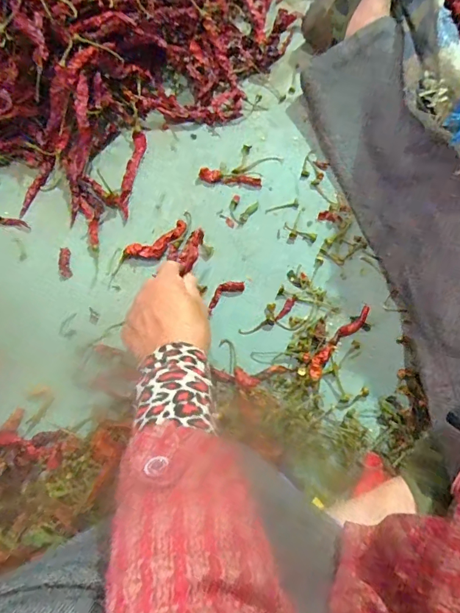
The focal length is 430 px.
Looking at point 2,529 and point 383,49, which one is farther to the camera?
point 383,49

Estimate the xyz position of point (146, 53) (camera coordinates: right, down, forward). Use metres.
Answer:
(-0.107, -0.324, 0.555)

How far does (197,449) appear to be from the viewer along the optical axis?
10.10 inches

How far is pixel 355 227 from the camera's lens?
51.7 cm

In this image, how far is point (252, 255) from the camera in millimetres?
502

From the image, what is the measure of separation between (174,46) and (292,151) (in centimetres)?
20.3

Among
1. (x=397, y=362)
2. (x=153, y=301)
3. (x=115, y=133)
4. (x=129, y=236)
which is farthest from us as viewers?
(x=115, y=133)

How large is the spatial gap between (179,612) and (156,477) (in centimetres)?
6.5

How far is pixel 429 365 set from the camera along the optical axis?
0.398 meters

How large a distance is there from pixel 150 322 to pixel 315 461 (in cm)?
21.4

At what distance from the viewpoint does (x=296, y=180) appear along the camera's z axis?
0.542 meters

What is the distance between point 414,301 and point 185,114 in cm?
36.9

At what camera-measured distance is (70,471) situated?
0.390 m

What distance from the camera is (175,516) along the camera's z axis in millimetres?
226

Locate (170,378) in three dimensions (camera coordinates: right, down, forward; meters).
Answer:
(-0.041, 0.050, 0.297)

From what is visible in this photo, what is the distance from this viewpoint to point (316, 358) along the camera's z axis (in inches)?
17.62

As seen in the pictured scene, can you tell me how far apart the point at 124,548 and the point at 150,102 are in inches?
20.39

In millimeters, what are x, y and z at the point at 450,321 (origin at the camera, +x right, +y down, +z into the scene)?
(200, 14, 392)

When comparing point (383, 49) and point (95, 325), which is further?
point (383, 49)

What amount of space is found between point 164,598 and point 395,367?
336 mm

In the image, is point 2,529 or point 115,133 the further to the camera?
point 115,133

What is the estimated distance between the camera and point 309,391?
44.6 cm

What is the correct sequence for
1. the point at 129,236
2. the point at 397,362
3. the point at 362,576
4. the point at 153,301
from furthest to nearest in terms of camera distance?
1. the point at 129,236
2. the point at 397,362
3. the point at 153,301
4. the point at 362,576
